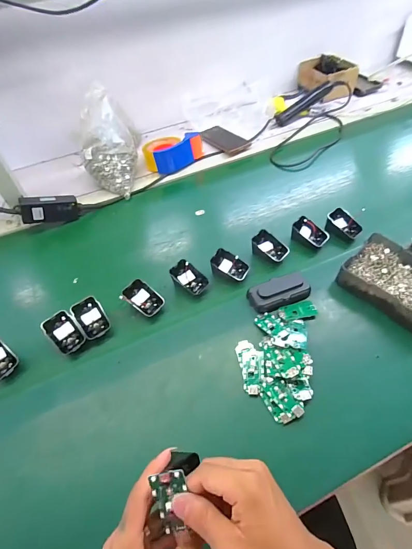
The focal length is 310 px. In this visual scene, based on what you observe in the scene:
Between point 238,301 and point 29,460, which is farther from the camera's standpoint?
point 238,301

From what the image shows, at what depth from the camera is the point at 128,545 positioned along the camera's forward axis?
25.2 centimetres

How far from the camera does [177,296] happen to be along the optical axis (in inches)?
22.74

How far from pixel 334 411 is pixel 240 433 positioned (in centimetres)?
14.6

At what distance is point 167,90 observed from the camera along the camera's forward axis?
1.014m

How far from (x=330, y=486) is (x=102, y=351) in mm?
380

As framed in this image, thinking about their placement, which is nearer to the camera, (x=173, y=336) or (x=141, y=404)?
(x=141, y=404)

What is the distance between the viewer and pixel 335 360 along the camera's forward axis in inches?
19.40

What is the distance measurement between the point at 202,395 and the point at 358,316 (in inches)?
11.42

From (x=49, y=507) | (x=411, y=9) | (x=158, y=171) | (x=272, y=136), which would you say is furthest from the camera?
(x=411, y=9)

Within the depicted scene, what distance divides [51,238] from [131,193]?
0.218 m

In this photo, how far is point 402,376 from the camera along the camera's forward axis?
1.562 feet

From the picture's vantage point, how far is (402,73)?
3.721 ft

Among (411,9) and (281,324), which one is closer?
(281,324)

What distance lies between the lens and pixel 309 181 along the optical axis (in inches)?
30.97

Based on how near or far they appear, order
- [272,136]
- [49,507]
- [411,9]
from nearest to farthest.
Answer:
[49,507] → [272,136] → [411,9]

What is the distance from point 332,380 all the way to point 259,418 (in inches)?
5.22

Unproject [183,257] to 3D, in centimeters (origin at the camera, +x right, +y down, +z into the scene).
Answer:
(-4.6, -3.4, 63.8)

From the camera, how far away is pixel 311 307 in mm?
522

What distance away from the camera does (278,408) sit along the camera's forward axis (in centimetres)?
43.3

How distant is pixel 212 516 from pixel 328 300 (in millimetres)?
391

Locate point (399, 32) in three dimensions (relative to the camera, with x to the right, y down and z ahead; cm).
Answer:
(68.2, -85.4, 109.7)

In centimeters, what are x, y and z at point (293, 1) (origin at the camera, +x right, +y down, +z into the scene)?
(27.9, -87.6, 99.9)
